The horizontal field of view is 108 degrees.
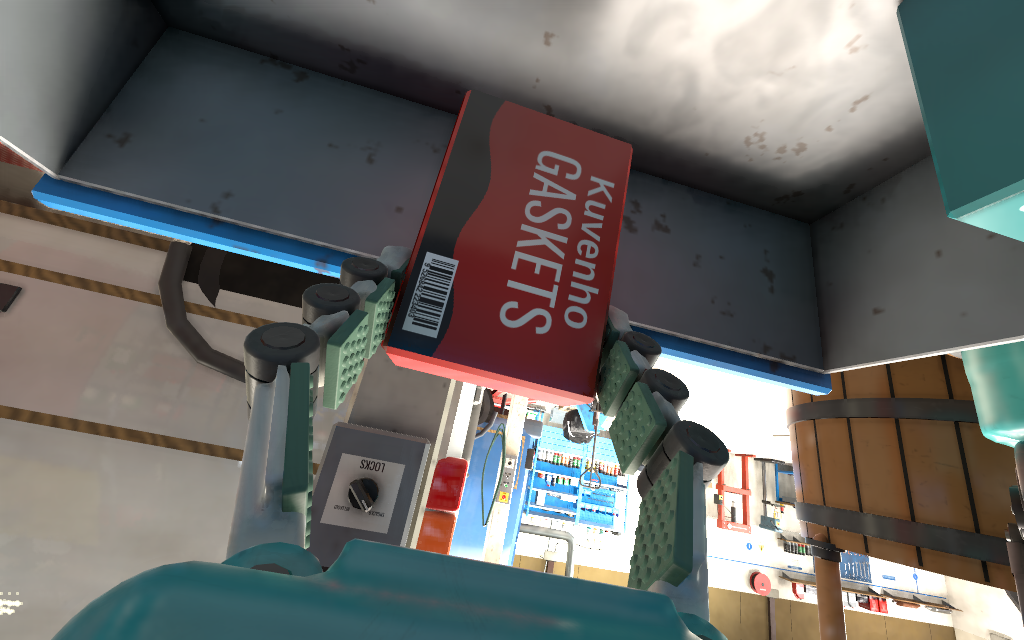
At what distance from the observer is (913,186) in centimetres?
22.3

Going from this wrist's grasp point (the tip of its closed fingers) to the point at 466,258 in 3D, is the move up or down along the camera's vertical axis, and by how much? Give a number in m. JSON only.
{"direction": "up", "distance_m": 0.021}

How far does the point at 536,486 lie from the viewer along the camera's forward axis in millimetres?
7609

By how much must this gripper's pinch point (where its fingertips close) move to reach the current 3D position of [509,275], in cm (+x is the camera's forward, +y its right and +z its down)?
(-0.9, 0.2, -1.5)

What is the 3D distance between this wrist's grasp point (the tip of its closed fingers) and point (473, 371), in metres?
0.03

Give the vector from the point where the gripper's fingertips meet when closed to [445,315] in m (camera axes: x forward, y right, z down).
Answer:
(-0.018, -0.020, 0.000)

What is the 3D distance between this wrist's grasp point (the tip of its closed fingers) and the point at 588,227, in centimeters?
5.1

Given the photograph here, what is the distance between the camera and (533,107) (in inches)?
9.41

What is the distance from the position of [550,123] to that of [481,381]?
0.378ft

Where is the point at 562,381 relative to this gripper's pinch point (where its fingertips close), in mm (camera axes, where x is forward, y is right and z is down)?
(-15, 22, 24)

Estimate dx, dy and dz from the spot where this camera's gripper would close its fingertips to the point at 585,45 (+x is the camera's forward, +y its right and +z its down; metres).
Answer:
(0.048, 0.043, -0.145)

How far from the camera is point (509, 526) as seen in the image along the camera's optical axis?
418.3cm

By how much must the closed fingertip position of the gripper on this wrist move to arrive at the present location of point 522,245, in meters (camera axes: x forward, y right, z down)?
(-0.005, 0.008, -0.027)

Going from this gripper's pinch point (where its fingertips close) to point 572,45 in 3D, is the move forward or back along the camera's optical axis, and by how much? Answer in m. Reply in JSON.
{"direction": "forward", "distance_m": 0.050}

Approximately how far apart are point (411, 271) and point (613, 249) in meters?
0.08

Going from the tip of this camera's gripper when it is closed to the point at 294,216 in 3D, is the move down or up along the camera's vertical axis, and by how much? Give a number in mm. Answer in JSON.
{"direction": "up", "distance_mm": 57}

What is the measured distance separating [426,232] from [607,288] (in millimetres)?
73

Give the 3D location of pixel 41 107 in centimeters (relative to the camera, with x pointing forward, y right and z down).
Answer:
(18.1, -22.9, -10.3)

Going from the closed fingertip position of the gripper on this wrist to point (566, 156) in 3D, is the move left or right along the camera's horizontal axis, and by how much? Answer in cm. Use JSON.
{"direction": "right", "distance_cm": 2.7}

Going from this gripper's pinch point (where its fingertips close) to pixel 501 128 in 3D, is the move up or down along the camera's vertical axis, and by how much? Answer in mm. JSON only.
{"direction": "up", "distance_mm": 79}
